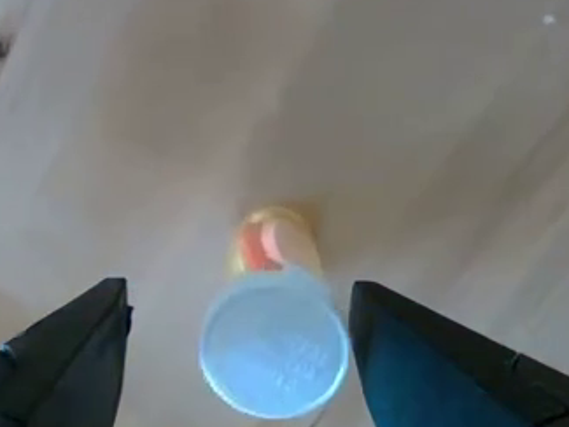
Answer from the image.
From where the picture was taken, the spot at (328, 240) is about 0.159 m away.
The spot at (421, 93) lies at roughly 0.150 m from the camera.
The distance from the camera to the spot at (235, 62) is 0.147 m.
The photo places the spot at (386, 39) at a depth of 0.147 m.
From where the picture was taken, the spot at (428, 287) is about 0.163 m away.
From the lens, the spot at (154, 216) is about 0.157 m away.
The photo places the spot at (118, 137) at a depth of 0.151 m.
